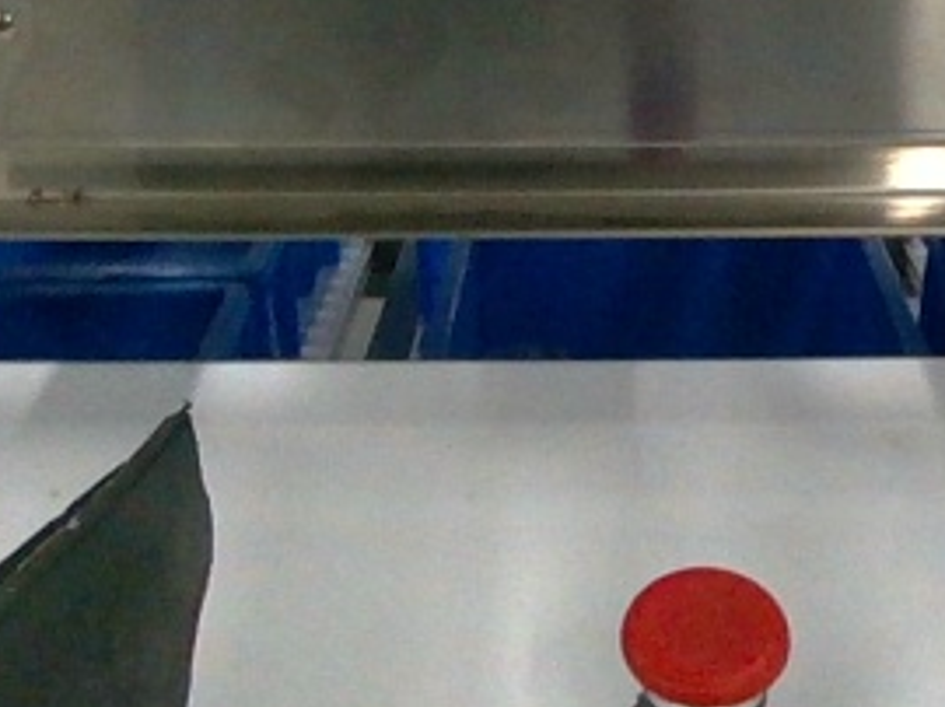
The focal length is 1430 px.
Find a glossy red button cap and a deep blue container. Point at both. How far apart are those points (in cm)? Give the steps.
Glossy red button cap: at (701, 631), depth: about 31.7 cm
Deep blue container: at (733, 278), depth: about 120.9 cm
Offset across the image: about 6.9 cm
Depth offset = 120.9 - 31.7 = 89.2 cm
Total distance = sqrt(offset across the image^2 + depth offset^2) = sqrt(6.9^2 + 89.2^2) = 89.5 cm
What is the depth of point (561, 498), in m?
0.455
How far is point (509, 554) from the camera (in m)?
0.434
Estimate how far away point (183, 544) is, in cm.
9.8
